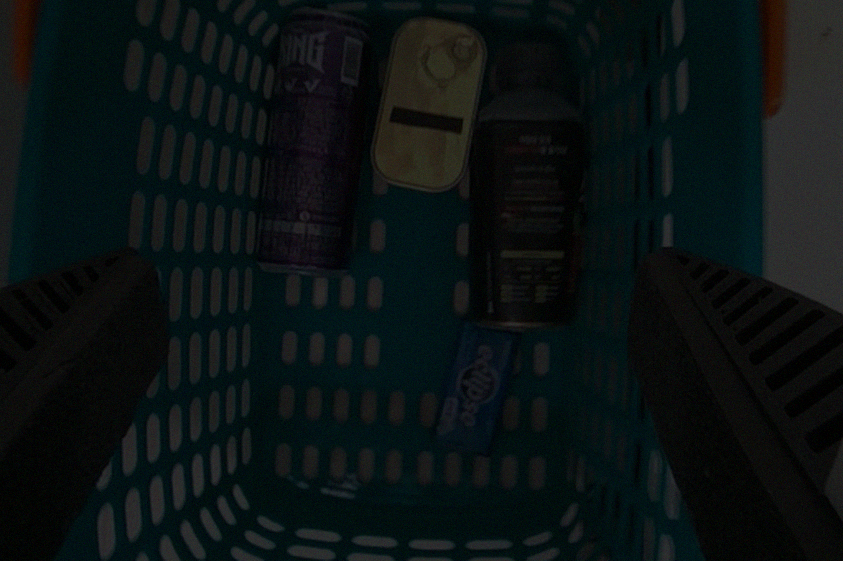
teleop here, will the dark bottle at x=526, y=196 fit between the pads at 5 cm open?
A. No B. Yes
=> A.
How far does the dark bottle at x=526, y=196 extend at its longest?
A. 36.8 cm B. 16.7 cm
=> B.
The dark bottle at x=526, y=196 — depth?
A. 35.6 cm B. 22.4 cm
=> A.
